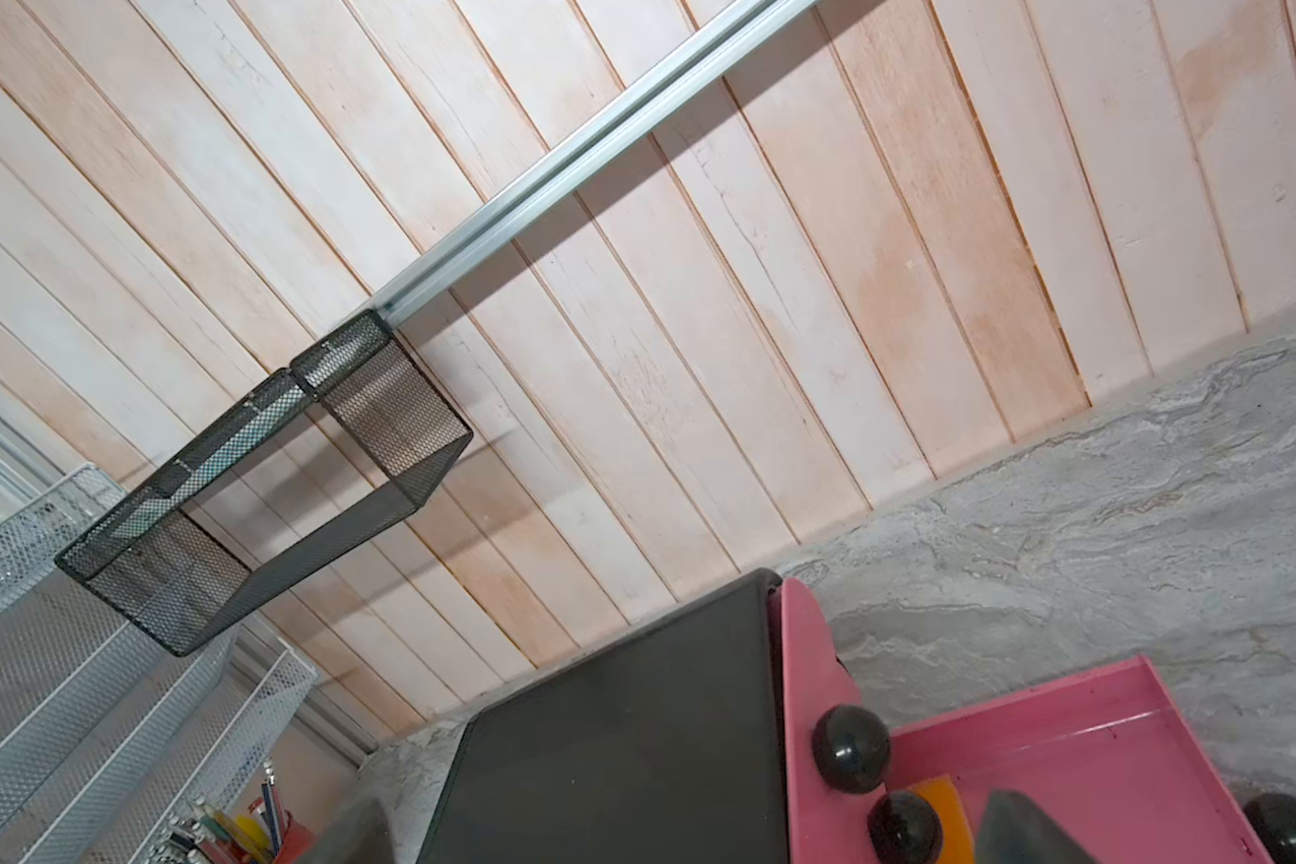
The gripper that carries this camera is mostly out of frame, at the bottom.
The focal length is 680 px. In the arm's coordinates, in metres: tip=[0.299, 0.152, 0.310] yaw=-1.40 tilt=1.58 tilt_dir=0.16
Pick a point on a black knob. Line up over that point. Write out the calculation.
Black knob: pixel (851, 737)
Spot straight below the gripper: below the picture
Error right in the picture ≈ -0.023 m
Error up in the picture ≈ 0.131 m
Picture right, in the arm's axes = (cos(yaw), sin(yaw)) = (cos(-1.40), sin(-1.40)) = (0.170, -0.985)
Picture up, in the arm's axes = (-sin(yaw), cos(yaw)) = (0.985, 0.170)
Move = error right × picture right + error up × picture up = -0.023 × (0.170, -0.985) + 0.131 × (0.985, 0.170) = (0.125, 0.045) m
Target = tip + move = (0.299, 0.152) + (0.125, 0.045) = (0.424, 0.197) m
Length of the move = √(0.125² + 0.045²) = 0.133 m
Lined up before moving (within 0.02 m)? 0.133 ≥ 0.02, so no
